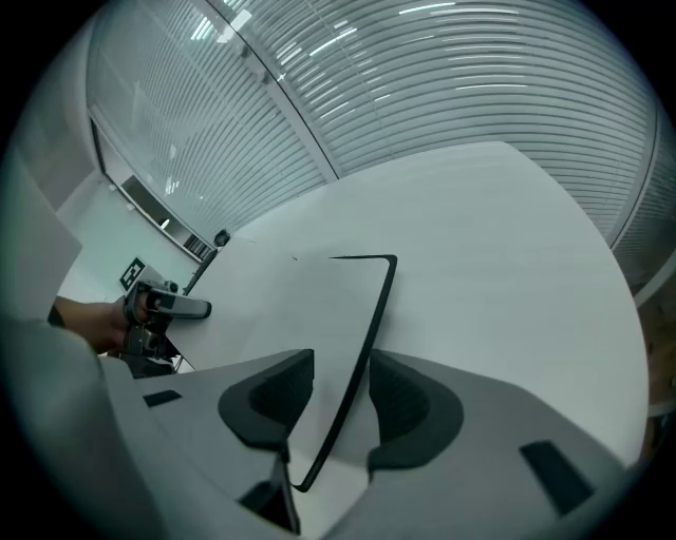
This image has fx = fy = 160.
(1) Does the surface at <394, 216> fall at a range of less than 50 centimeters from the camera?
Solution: Yes.
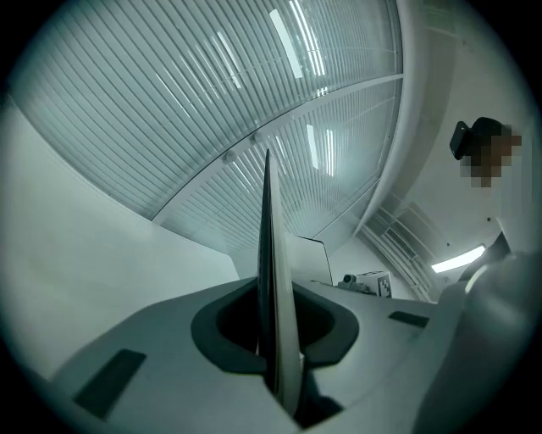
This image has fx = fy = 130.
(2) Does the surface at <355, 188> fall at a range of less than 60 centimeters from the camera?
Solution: No.
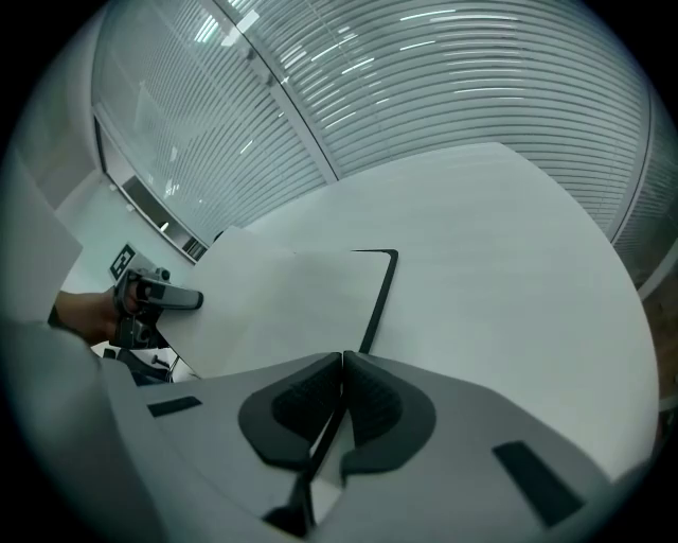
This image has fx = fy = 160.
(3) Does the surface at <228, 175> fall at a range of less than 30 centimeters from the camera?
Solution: No.
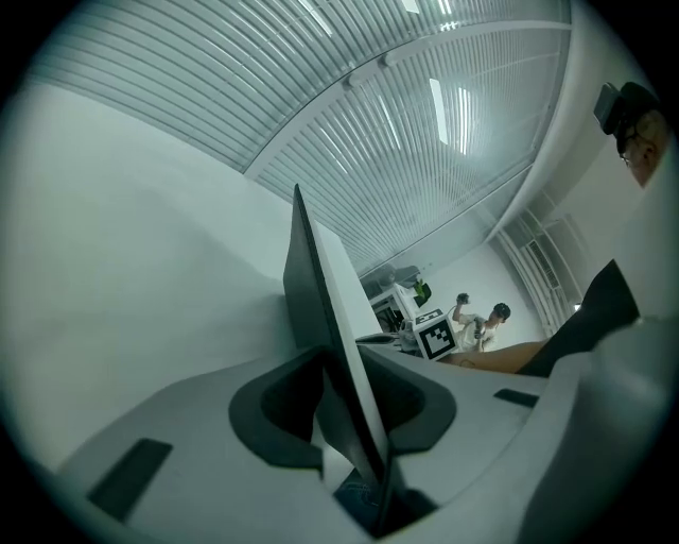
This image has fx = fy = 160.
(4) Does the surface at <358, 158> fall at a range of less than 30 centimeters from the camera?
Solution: No.
